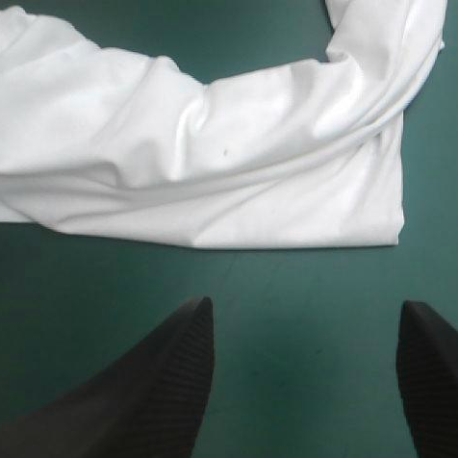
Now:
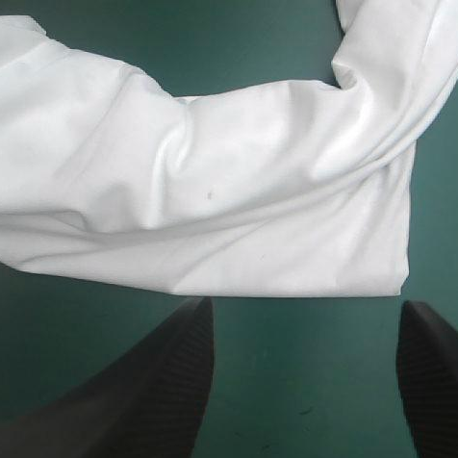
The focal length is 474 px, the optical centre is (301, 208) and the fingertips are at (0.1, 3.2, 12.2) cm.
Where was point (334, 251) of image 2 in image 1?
[336, 206]
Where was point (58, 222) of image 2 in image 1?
[92, 182]
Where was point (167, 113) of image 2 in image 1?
[188, 88]
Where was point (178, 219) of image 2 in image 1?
[199, 173]
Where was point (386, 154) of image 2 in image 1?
[377, 119]
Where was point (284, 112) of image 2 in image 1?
[287, 85]
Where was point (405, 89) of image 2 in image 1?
[389, 63]
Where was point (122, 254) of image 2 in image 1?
[148, 213]
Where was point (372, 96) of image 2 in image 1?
[362, 71]
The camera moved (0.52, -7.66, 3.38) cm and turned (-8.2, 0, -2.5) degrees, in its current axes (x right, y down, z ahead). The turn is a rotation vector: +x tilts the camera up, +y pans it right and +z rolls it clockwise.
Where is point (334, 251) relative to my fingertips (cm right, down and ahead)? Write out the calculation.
Same point in image 1: (336, 206)
Lens distortion: small
Corrected for the turn = (336, 206) rotated by (8.2, 0, 2.5) degrees = (338, 139)
Disparity in y = 139 − 251 = -112 px
Pixels from centre = 139 − 208 = -69 px
Depth = (focal length × move down − pixels from centre × move ahead) ÷ disparity = (474 × (-7.66) − (-69) × 3.38) ÷ (-112) = (-3630.84 − (-233.22)) ÷ (-112) = -3397.62 ÷ (-112) = 30.3 cm
Right of the camera = (x − centre x) × depth ÷ focal length = (334 − 301) × 30.3 ÷ 474 = 2.1 cm
Down from the camera = (y − centre y) × depth ÷ focal length = (251 − 208) × 30.3 ÷ 474 = 2.7 cm
From the fingertips = (right, down, depth) − fingertips = (2.1, 2.7, 30.3) − (0.1, 3.2, 12.2) = (2.0, -0.5, 18.1) cm
Between the fingers? no
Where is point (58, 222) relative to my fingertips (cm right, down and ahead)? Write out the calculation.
Same point in image 1: (92, 182)
Lens distortion: small
Corrected for the turn = (92, 182) rotated by (8.2, 0, 2.5) degrees = (91, 104)
Disparity in y = 104 − 222 = -118 px
Pixels from centre = 104 − 208 = -104 px
Depth = (focal length × move down − pixels from centre × move ahead) ÷ disparity = (474 × (-7.66) − (-104) × 3.38) ÷ (-118) = (-3630.84 − (-351.52)) ÷ (-118) = -3279.32 ÷ (-118) = 27.8 cm
Right of the camera ≈ -14.1 cm
Down from the camera ≈ 0.8 cm
From the fingertips = (right, down, depth) − fingertips = (-14.1, 0.8, 27.8) − (0.1, 3.2, 12.2) = (-14.2, -2.4, 15.6) cm
Between the fingers? no
